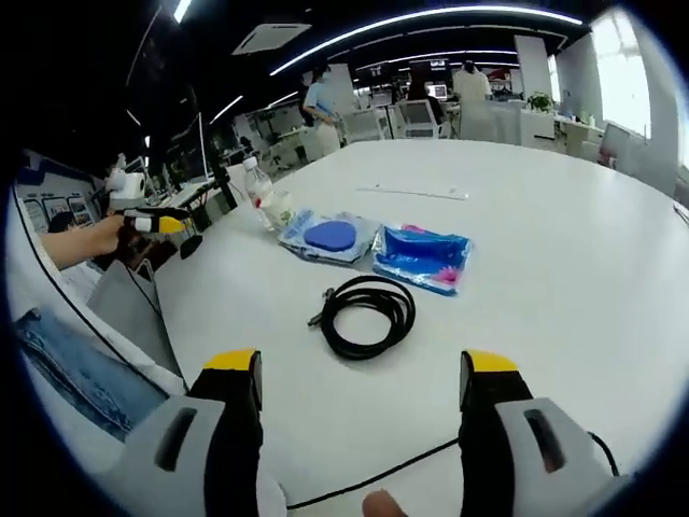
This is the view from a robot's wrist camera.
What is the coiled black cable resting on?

It is resting on the white table.

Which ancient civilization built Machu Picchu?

The Inca

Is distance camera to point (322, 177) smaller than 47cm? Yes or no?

No

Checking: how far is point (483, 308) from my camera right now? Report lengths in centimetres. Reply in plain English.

Somewhere near 22.9cm.

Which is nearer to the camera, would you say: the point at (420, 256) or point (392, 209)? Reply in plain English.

The point at (420, 256) is closer to the camera.

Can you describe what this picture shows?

A gripper with yellow-tipped jaws is held over a white table with a coiled black cable, two plastic packs and a bottle on it, in an office with people in the background.

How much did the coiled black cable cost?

The photo doesn't show a price, so I can't tell.

